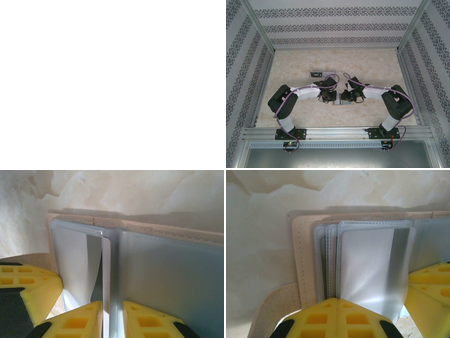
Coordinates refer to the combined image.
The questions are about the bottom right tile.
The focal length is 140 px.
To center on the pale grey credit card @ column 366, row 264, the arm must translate right.
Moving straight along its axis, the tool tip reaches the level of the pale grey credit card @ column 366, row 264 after 13 millimeters.
